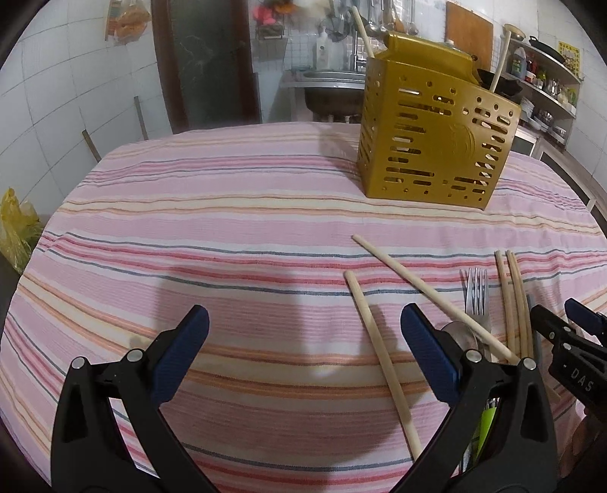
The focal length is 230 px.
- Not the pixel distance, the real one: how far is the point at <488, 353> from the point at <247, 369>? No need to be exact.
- About 0.15 metres apart.
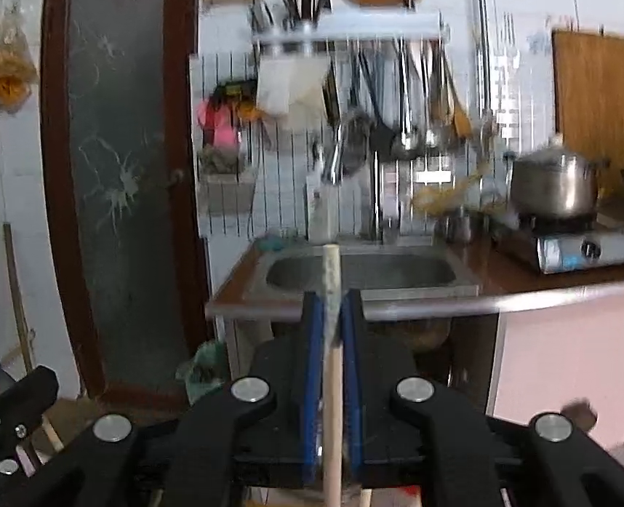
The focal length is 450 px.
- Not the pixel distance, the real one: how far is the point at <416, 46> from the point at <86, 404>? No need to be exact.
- About 1.88 metres apart.
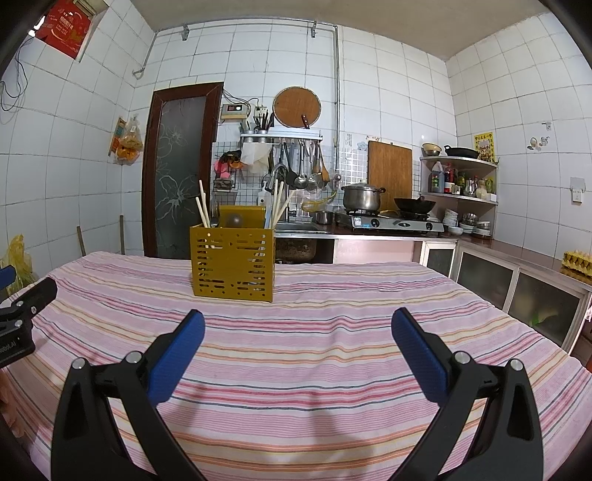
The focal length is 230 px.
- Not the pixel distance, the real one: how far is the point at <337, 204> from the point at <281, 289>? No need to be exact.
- About 1.35 metres apart.
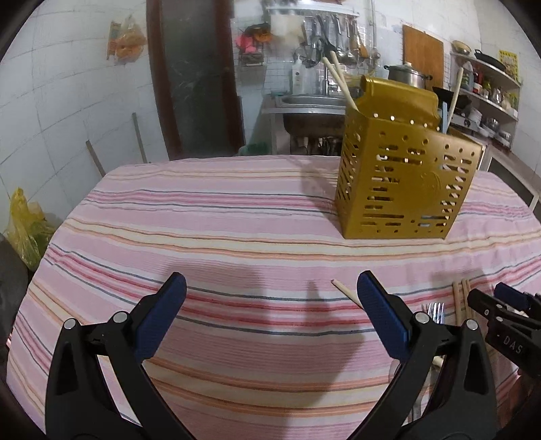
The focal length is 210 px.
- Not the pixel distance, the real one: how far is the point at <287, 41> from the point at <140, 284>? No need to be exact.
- About 1.34 metres apart.
